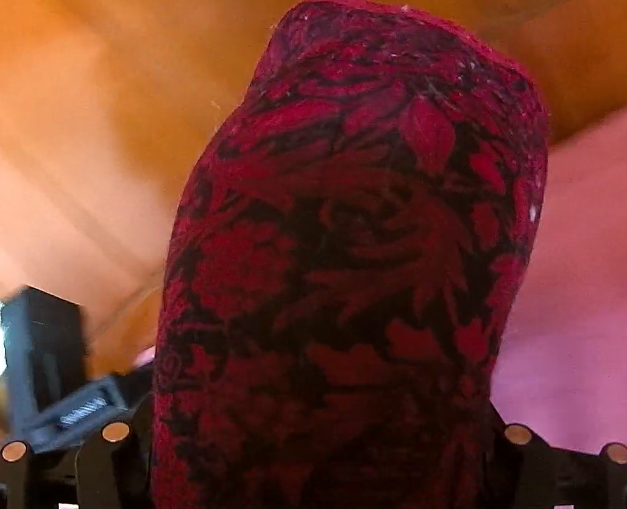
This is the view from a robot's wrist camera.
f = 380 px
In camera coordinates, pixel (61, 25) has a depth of 42.8 cm.
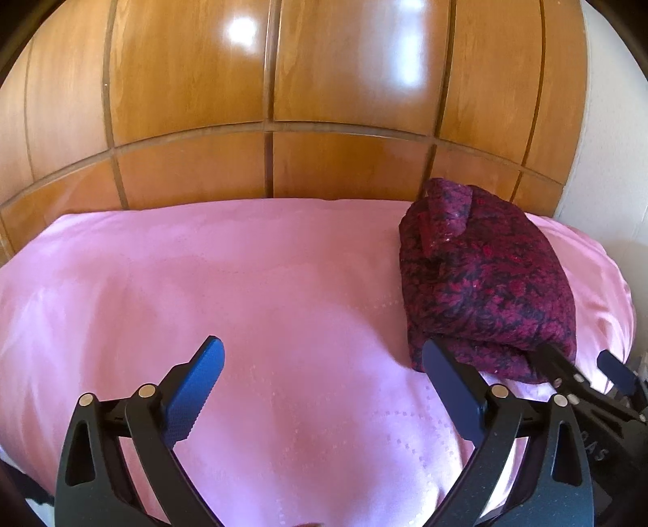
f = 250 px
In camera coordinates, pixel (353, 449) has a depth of 14.7 cm.
